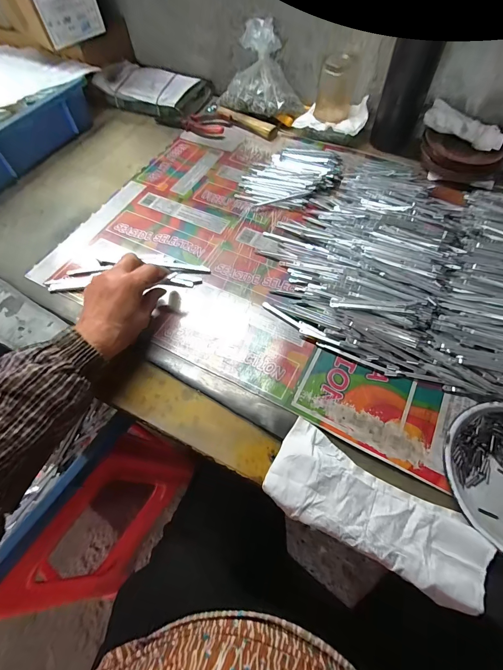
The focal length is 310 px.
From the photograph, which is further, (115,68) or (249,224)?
(115,68)

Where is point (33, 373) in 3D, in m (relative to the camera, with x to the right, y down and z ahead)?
(-0.189, 0.033, 0.269)

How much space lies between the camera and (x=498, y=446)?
295mm

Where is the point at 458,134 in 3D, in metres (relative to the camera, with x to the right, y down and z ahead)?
(0.320, -0.310, 0.479)

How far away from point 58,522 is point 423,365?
532 millimetres

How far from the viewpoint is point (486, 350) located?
330 millimetres

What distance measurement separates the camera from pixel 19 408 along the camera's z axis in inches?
10.56

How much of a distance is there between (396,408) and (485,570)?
13.6 centimetres

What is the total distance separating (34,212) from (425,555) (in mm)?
658

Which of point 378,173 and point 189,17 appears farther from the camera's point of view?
point 189,17

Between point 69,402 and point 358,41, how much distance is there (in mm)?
656

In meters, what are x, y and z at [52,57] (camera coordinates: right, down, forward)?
(-0.379, -0.528, 0.590)

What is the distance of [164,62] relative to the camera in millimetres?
654

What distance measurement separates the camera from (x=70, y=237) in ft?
1.528

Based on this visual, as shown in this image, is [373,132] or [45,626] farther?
[45,626]

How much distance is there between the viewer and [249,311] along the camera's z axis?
384mm

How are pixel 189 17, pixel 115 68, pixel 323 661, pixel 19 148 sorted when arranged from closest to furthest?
1. pixel 323 661
2. pixel 19 148
3. pixel 189 17
4. pixel 115 68

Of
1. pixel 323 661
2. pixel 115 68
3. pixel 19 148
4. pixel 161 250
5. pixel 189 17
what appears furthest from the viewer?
pixel 115 68

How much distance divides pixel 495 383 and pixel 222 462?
28.8 cm

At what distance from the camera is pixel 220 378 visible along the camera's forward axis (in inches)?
13.32

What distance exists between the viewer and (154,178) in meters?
0.521

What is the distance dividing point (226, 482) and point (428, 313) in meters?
0.337

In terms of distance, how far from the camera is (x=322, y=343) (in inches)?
14.03
